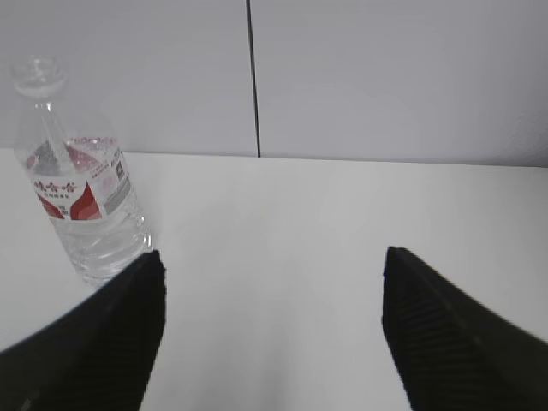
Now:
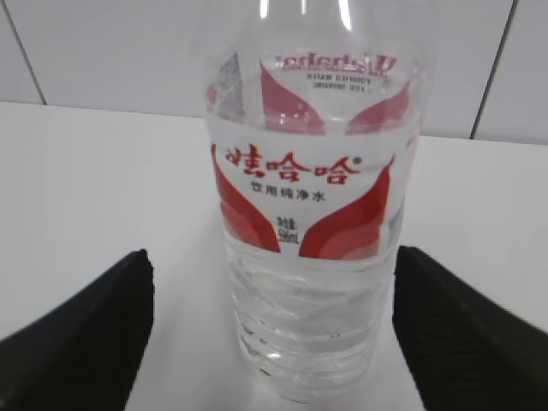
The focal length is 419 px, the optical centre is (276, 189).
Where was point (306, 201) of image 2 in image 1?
[63, 198]
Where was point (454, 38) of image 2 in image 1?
[227, 102]
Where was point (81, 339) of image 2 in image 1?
on the gripper
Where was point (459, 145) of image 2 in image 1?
[244, 162]
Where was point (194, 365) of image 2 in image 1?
[55, 283]
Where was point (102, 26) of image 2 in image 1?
[15, 93]
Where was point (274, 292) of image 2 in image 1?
[70, 237]
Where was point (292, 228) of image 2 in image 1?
[64, 209]
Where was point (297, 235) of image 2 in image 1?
[67, 211]
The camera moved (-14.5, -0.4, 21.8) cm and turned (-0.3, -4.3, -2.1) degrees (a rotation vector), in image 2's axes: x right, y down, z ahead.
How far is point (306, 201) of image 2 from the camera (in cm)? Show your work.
Same point in image 1: (63, 198)
Lens distortion: small
Without the rotation = (63, 198) rotated by (0.3, 4.3, 2.1) degrees = (101, 189)
Parallax in x = 101 - 306 = -205 px
Pixels from centre = 101 - 276 = -175 px
Depth = (focal length × move right - pixels from centre × move ahead) / parallax = (419 × (-14.5) - (-175) × 21.8) / (-205) = (-6075.5 - (-3815)) / (-205) = -2260.5 / (-205) = 11.0 cm
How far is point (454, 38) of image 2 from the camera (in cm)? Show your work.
Same point in image 1: (227, 102)
Lens distortion: small
Without the rotation = (227, 102) rotated by (0.3, 4.3, 2.1) degrees = (262, 99)
Parallax in x = 262 - 454 = -192 px
Pixels from centre = 262 - 276 = -14 px
Depth = (focal length × move right - pixels from centre × move ahead) / parallax = (419 × (-14.5) - (-14) × 21.8) / (-192) = (-6075.5 - (-305.2)) / (-192) = -5770.3 / (-192) = 30.1 cm
